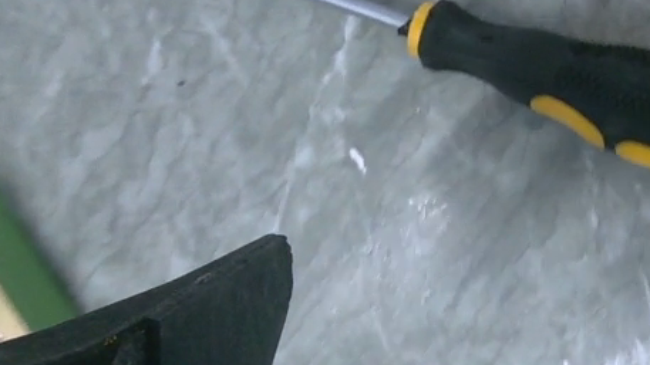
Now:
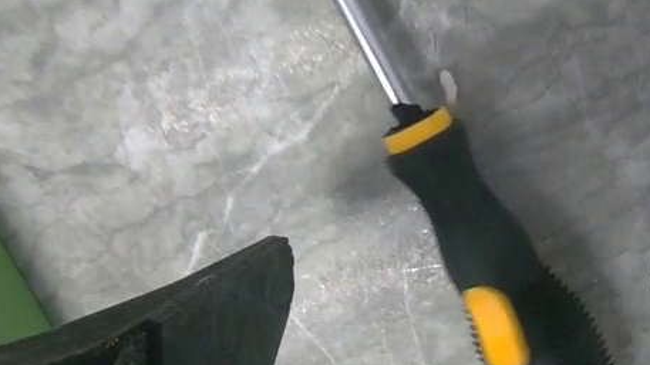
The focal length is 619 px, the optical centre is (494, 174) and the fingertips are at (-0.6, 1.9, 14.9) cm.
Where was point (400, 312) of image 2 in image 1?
[383, 352]
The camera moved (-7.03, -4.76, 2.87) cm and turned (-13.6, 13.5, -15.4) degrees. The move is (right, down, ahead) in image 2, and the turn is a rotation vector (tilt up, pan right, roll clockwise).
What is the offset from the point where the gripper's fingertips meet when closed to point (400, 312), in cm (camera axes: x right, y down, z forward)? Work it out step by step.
In image 1: (383, 352)
Lens distortion: small
Without the rotation = (383, 352) rotated by (13.6, -13.5, 15.4) degrees = (204, 152)
Parallax in x = 204 - 400 = -196 px
Pixels from centre = 204 - 494 = -290 px
Depth = (focal length * move right - pixels from centre * move ahead) / parallax = (619 * (-7.03) - (-290) * 2.87) / (-196) = (-4351.57 - (-832.3)) / (-196) = -3519.27 / (-196) = 18.0 cm
Right of the camera = (x - centre x) * depth / focal length = (400 - 494) * 18.0 / 619 = -2.7 cm
Down from the camera = (y - centre y) * depth / focal length = (312 - 174) * 18.0 / 619 = 4.0 cm
Offset = (right, down, depth) - fingertips = (-2.7, 4.0, 18.0) - (-0.6, 1.9, 14.9) = (-2.1, 2.1, 3.1) cm
Between the fingers? no
